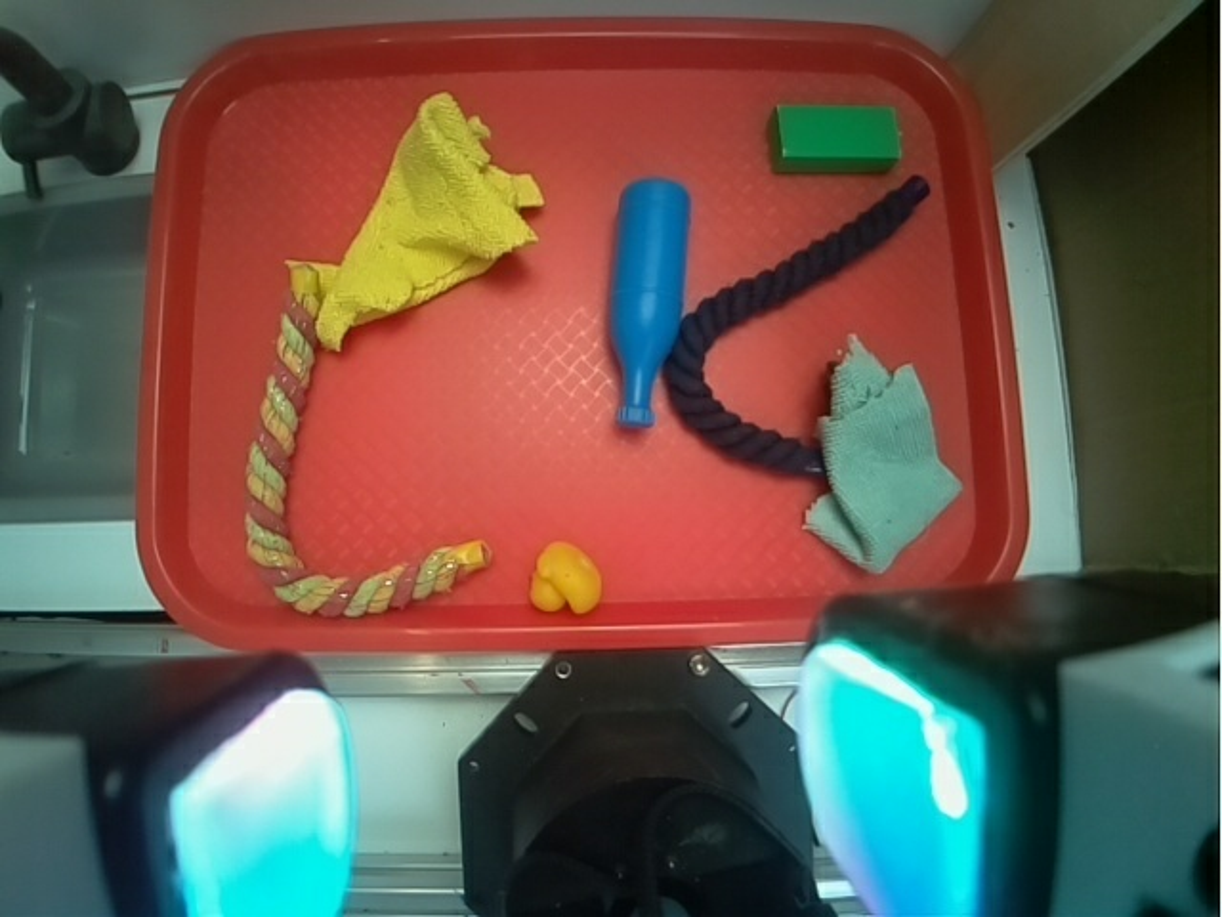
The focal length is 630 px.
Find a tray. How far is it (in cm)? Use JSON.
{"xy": [516, 442], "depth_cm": 27.8}
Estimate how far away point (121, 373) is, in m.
0.290
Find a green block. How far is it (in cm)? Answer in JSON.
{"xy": [837, 140], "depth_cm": 27.9}
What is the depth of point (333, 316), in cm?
27.1
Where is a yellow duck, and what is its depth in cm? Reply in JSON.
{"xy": [564, 579], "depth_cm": 25.9}
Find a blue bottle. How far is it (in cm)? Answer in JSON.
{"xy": [646, 277], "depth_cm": 26.0}
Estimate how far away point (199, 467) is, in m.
0.278
